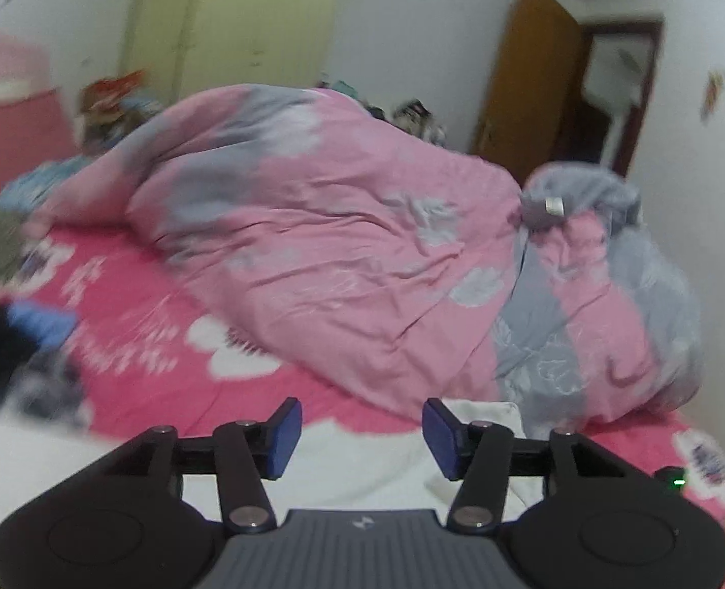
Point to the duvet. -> column 349, row 255
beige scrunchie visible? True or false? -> false
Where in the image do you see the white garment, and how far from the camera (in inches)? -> column 369, row 458, 15.9 in
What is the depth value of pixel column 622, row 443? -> 20.5 in
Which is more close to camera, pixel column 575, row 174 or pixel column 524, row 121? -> pixel column 575, row 174
